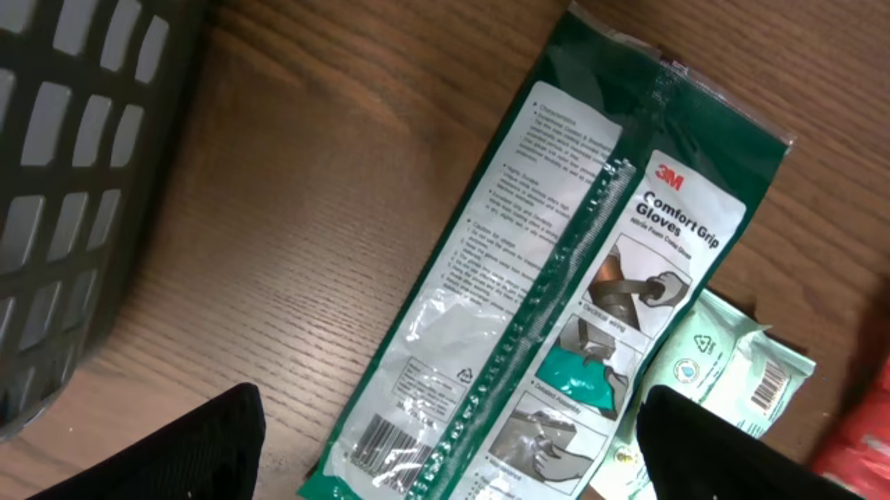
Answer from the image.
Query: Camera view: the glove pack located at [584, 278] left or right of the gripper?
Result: right
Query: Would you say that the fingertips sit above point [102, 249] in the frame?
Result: no
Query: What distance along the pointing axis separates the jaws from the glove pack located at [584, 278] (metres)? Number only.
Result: 0.129
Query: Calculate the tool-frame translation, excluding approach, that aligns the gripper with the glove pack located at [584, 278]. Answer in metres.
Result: 0.070 right, 0.041 down
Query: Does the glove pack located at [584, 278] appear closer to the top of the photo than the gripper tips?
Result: yes
